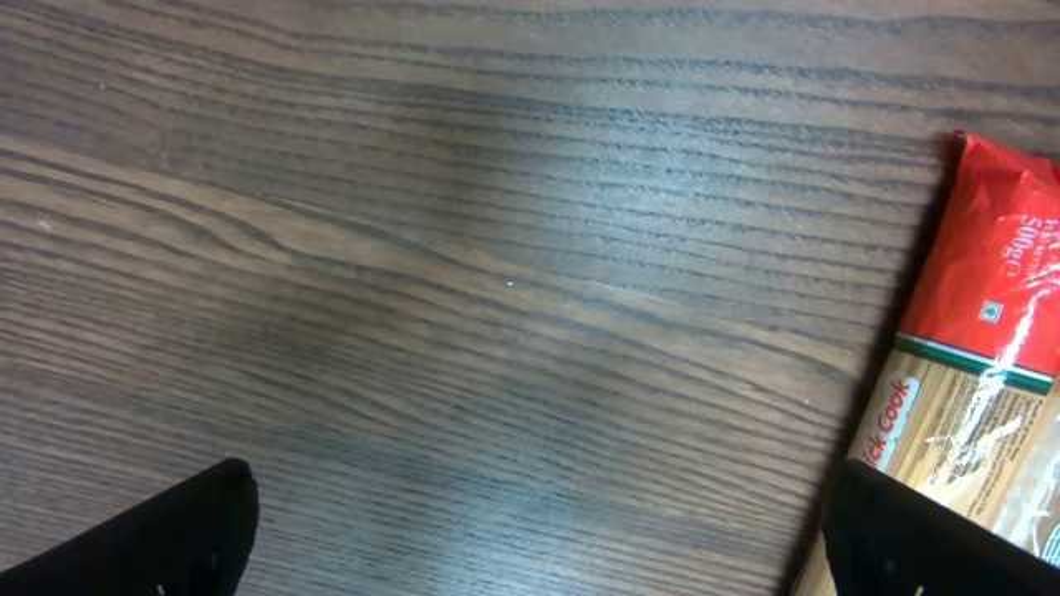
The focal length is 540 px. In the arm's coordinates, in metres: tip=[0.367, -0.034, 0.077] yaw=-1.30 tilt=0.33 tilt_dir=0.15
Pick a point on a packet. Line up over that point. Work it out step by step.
Packet: at (958, 431)
Spot straight below the gripper: (519, 367)
Gap right in the image: about 0.136 m
Gap up in the image: about -0.014 m
Image right, in the arm's axes = (cos(yaw), sin(yaw)) = (cos(-1.30), sin(-1.30)) = (0.267, -0.964)
Image up, in the arm's axes = (-sin(yaw), cos(yaw)) = (0.964, 0.267)
Move = gap right * image right + gap up * image up = 0.136 * (0.267, -0.964) + (-0.014) * (0.964, 0.267) = (0.023, -0.135) m
Goal = tip + move = (0.367, -0.034) + (0.023, -0.135) = (0.390, -0.169) m
Distance to move = sqrt(0.023^2 + (-0.135)^2) = 0.137 m
Lined up already (within 0.02 m)? 0.137 >= 0.02, so no
